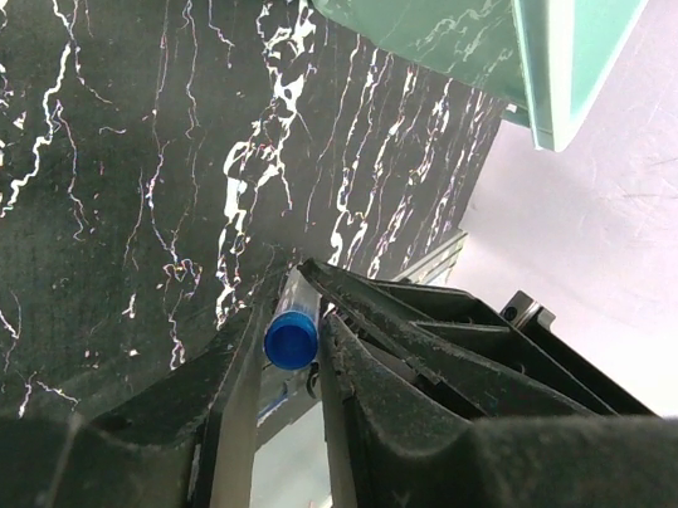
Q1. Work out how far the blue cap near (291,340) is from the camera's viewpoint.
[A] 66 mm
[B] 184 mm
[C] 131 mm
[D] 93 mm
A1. C

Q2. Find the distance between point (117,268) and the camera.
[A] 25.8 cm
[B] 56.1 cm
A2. A

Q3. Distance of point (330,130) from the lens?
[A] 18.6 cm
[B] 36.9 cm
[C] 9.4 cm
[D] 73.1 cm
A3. B

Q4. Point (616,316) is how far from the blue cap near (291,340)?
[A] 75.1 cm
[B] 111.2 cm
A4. A

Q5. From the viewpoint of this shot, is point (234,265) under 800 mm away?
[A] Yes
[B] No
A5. A

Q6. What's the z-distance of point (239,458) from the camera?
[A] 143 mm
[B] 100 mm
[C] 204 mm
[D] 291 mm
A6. B

